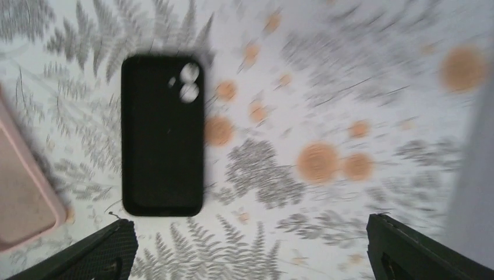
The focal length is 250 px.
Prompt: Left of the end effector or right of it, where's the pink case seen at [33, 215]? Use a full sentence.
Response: To center on the pink case seen at [33, 215], the arm must translate left.

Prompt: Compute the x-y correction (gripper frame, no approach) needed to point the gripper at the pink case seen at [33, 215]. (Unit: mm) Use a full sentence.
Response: The in-plane displacement from the gripper axis to the pink case seen at [33, 215] amounts to 212 millimetres to the left and 95 millimetres down.

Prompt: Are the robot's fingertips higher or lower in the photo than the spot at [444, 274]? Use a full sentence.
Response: In the photo, the robot's fingertips appear higher than the spot at [444, 274].

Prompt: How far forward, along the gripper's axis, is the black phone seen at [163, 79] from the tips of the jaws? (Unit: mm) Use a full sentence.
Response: Projected onto the approach axis, the distance from the fingertips to the black phone seen at [163, 79] comes to 164 millimetres.

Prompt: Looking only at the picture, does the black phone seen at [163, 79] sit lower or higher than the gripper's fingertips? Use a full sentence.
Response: The black phone seen at [163, 79] is higher in the picture.

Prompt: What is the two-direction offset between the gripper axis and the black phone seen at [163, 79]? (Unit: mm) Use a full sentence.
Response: To line the gripper up with the black phone seen at [163, 79] in its own frame, it should move 86 millimetres to the left and 24 millimetres up.

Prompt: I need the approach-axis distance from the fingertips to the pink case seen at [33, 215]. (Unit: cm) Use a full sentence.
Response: Moving straight along its axis, the tool tip reaches the level of the pink case seen at [33, 215] after 10.8 centimetres.

